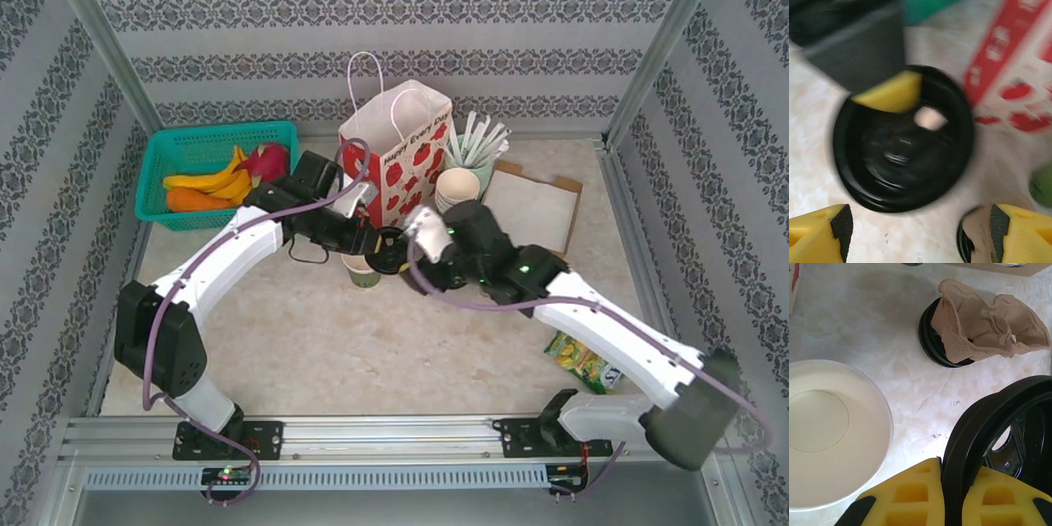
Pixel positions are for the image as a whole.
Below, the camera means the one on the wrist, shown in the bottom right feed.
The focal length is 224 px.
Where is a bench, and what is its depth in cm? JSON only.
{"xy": [889, 317], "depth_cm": 27.0}
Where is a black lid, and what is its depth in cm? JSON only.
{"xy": [1024, 441], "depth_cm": 12.7}
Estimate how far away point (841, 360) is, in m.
0.239
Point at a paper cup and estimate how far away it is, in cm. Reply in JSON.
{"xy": [820, 424], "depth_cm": 22.6}
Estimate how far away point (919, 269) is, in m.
0.295
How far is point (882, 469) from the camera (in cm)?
25.8
